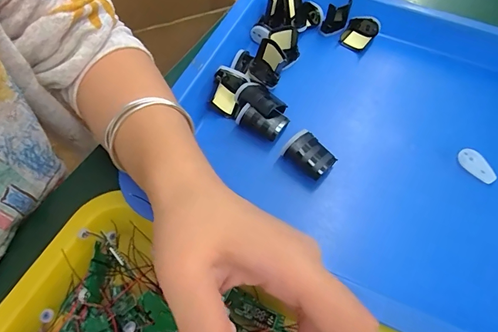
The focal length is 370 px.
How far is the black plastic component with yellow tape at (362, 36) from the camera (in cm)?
42.8
